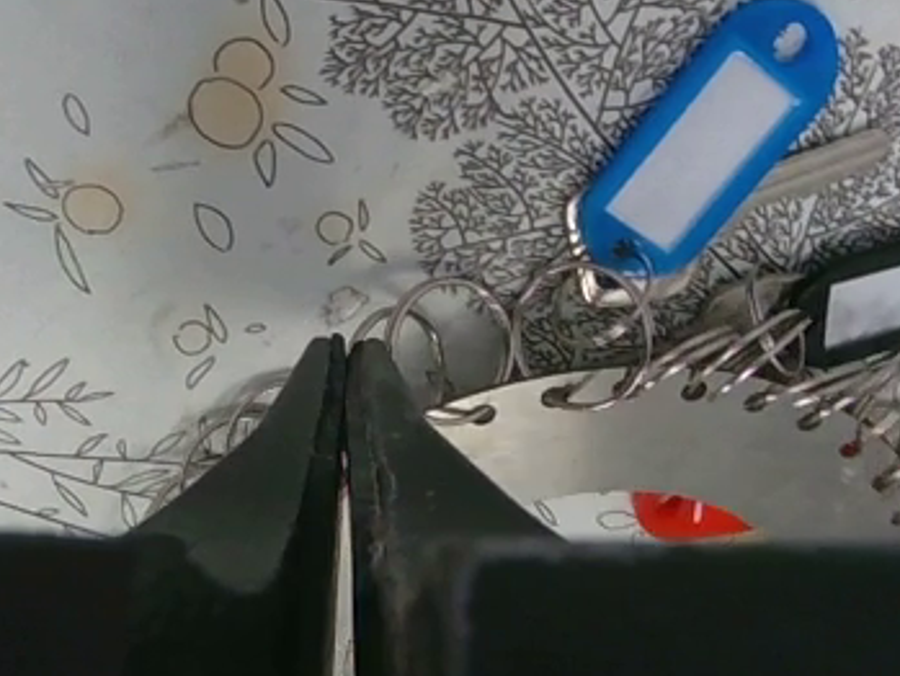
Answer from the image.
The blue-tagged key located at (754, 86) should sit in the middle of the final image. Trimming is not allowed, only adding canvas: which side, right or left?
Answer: right
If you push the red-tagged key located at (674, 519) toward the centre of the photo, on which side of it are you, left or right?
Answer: right
